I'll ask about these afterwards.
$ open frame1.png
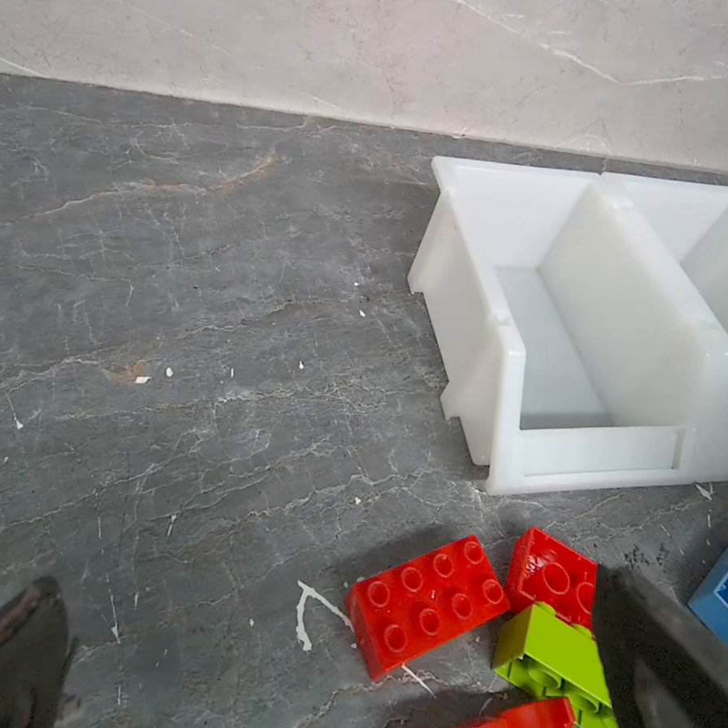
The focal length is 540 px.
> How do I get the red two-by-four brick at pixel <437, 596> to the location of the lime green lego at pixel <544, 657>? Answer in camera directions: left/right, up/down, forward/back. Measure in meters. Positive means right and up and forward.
0.038, -0.012, -0.019
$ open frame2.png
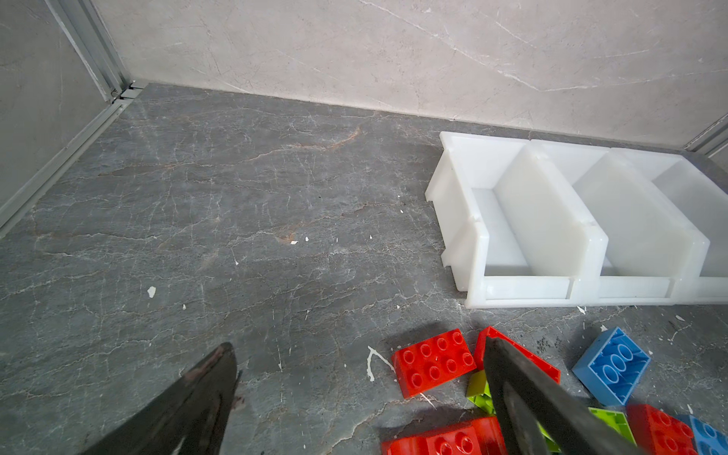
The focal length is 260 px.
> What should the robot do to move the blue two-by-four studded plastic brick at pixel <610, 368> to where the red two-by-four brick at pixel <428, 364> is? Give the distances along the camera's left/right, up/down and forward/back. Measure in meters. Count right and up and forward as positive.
-0.168, 0.015, -0.020
